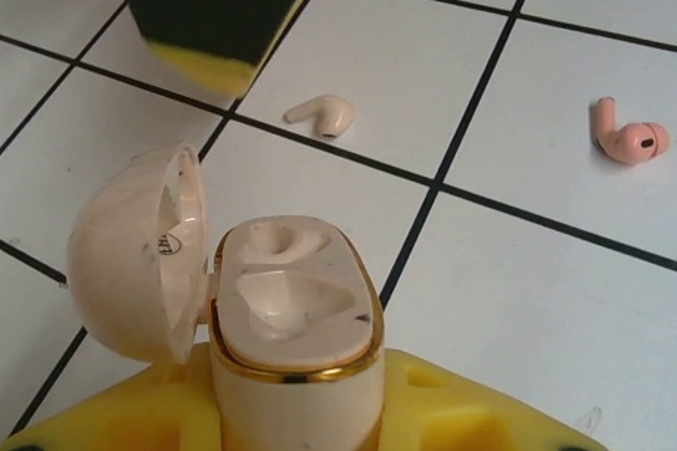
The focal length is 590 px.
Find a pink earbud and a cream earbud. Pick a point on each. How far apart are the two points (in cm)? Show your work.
Pink earbud: pixel (629, 133), depth ≈ 21.6 cm
Cream earbud: pixel (322, 114), depth ≈ 26.0 cm
Offset across the image ≈ 11.2 cm
Depth offset = 26.0 - 21.6 = 4.4 cm
Straight-line distance = √(offset across the image² + depth offset²) = √(11.2² + 4.4²) = 12.0 cm
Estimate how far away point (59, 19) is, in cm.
33.3
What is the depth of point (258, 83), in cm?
27.9
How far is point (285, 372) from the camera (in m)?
0.064
